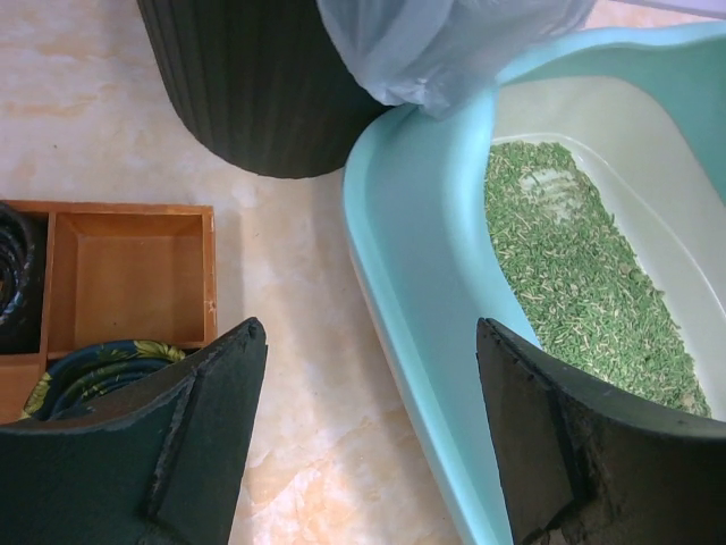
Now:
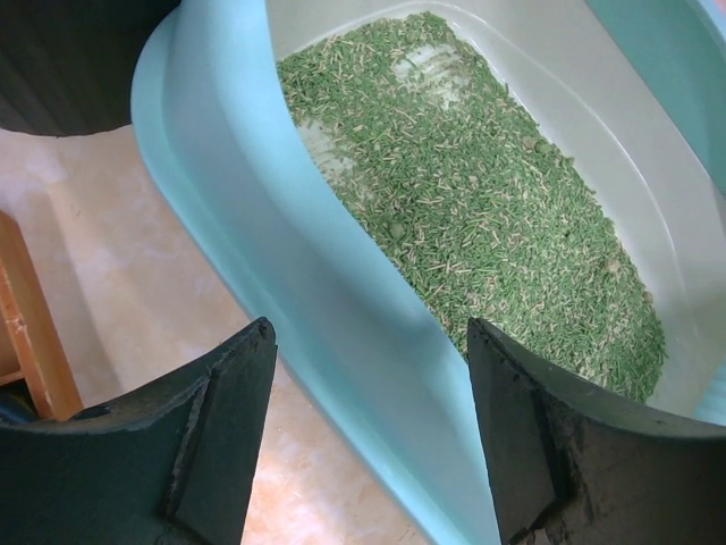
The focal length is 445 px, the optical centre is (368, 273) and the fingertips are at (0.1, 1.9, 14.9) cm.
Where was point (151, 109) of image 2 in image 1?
[358, 174]
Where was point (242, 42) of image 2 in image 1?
[470, 148]
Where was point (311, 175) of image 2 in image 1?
[481, 242]
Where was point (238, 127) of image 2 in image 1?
[446, 201]
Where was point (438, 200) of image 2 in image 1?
[539, 297]
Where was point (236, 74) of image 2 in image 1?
[459, 167]
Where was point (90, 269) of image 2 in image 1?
[254, 279]
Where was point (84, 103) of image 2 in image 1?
[296, 158]
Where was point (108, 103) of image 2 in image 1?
[308, 160]
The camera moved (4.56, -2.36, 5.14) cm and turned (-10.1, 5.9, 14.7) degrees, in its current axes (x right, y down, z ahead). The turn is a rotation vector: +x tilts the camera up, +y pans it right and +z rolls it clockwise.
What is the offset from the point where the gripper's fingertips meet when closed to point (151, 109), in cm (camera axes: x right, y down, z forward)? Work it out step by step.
Same point in image 1: (358, 174)
Lens distortion: small
Corrected for the turn = (358, 174) rotated by (10.1, -5.9, -14.7) degrees = (273, 99)
Parallax in x = 273 - 151 = 122 px
Pixels from centre = 273 - 368 = -95 px
Depth = (focal length * move right - pixels from centre * move ahead) / parallax = (445 * 4.56 - (-95) * 5.14) / 122 = (2029.2 - (-488.3)) / 122 = 2517.5 / 122 = 20.6 cm
Right of the camera = (x - centre x) * depth / focal length = (151 - 368) * 20.6 / 445 = -10.0 cm
Down from the camera = (y - centre y) * depth / focal length = (109 - 273) * 20.6 / 445 = -7.6 cm
Offset = (right, down, depth) - fingertips = (-10.0, -7.6, 20.6) - (0.1, 1.9, 14.9) = (-10.1, -9.5, 5.7) cm
Between the fingers? no
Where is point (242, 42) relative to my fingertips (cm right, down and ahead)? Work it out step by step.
Same point in image 1: (470, 148)
Lens distortion: small
Corrected for the turn = (470, 148) rotated by (10.1, -5.9, -14.7) degrees = (382, 44)
Parallax in x = 382 - 242 = 140 px
Pixels from centre = 382 - 368 = 14 px
Depth = (focal length * move right - pixels from centre * move ahead) / parallax = (445 * 4.56 - 14 * 5.14) / 140 = (2029.2 - 71.96) / 140 = 1957.24 / 140 = 14.0 cm
Right of the camera = (x - centre x) * depth / focal length = (242 - 368) * 14.0 / 445 = -4.0 cm
Down from the camera = (y - centre y) * depth / focal length = (42 - 273) * 14.0 / 445 = -7.3 cm
Offset = (right, down, depth) - fingertips = (-4.0, -7.3, 14.0) - (0.1, 1.9, 14.9) = (-4.1, -9.2, -0.9) cm
Between the fingers? no
